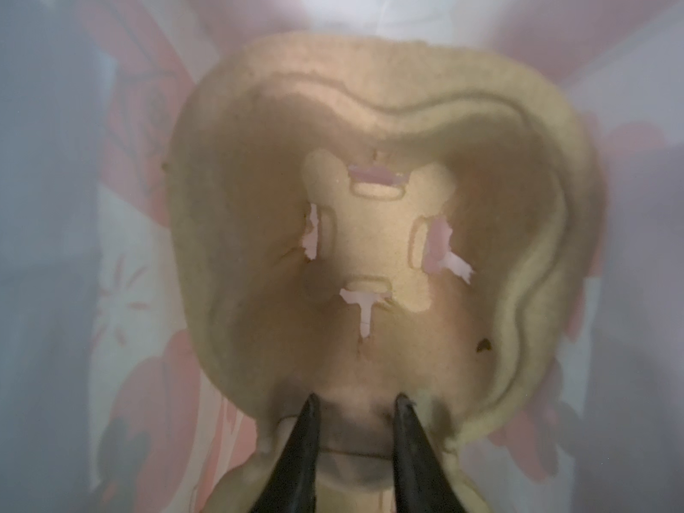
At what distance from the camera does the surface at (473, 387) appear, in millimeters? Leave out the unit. 91
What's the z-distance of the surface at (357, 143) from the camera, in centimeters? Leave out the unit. 7.8
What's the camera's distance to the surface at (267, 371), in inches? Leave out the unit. 3.7
